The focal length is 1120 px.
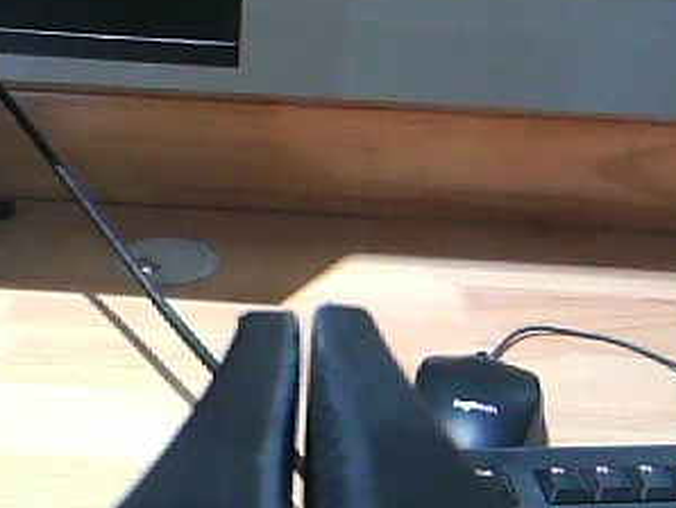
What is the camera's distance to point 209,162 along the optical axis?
76.0cm

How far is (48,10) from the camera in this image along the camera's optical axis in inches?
21.56

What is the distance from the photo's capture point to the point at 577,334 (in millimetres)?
645

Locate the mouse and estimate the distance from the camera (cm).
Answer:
(482,398), 51.9 cm

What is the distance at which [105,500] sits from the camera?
49.2cm

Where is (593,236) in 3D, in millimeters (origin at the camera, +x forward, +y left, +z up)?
(764, -170, 12)

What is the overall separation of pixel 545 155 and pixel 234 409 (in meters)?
0.682

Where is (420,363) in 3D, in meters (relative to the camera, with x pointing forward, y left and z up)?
(0.558, -0.040, -0.053)

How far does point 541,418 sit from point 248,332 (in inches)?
17.26

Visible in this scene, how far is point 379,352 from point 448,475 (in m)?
0.020

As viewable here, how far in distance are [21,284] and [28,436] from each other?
151 millimetres

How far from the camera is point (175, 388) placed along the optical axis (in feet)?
1.884

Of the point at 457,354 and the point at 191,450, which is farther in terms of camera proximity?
the point at 457,354

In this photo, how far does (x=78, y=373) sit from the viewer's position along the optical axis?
0.579 meters

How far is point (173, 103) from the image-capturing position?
2.432 ft

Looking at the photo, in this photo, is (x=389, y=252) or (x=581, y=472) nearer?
(x=581, y=472)

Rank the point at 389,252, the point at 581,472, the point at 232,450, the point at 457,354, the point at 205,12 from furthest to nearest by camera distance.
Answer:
the point at 389,252 > the point at 457,354 > the point at 205,12 > the point at 581,472 > the point at 232,450

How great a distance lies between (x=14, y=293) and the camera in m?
0.649
